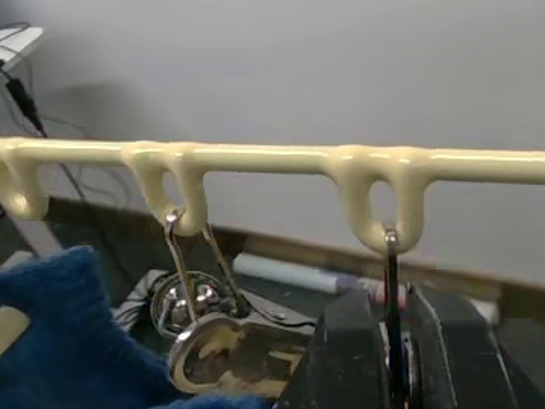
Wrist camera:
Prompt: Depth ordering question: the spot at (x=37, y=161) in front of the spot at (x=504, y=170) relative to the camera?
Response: No.

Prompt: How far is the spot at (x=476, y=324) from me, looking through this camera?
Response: It's about 0.079 m away.

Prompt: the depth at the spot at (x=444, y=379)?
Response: Maybe 0.071 m.

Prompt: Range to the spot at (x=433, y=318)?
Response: About 0.082 m from the camera.

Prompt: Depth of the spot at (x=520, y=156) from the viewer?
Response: Maybe 0.104 m.

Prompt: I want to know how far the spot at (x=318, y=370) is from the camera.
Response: 0.073 m or so.

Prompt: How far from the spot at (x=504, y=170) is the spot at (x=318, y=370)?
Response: Straight line: 0.057 m.

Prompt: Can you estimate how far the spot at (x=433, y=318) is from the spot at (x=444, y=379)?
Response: Roughly 0.013 m in a straight line.

